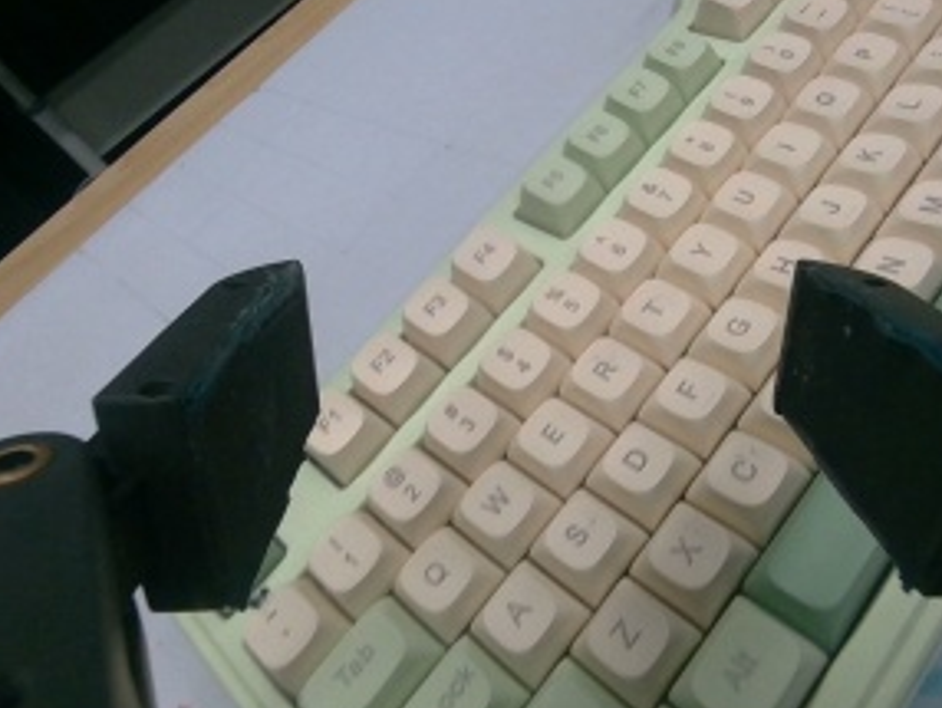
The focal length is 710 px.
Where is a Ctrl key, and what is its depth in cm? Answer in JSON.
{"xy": [363, 683], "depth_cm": 13.6}
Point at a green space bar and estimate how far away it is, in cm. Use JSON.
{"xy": [815, 577], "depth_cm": 12.2}
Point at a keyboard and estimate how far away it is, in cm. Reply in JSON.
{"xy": [574, 568], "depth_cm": 13.6}
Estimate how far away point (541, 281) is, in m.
0.18
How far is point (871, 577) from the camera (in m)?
0.12
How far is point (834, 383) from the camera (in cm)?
9.4
